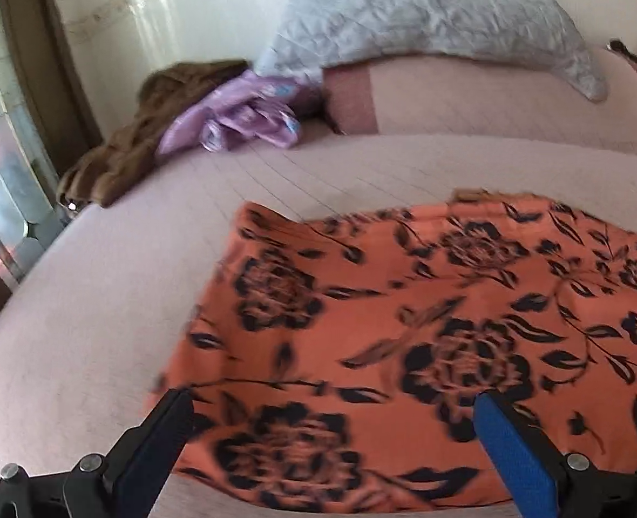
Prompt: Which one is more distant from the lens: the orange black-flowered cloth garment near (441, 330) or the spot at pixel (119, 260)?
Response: the spot at pixel (119, 260)

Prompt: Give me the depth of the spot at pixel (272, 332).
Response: ~0.215 m

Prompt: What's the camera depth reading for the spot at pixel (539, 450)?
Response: ~0.059 m

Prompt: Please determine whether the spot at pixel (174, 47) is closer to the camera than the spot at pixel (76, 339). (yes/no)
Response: no

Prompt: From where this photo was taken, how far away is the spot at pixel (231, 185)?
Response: ~0.477 m

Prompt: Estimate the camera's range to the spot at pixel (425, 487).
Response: ~0.118 m

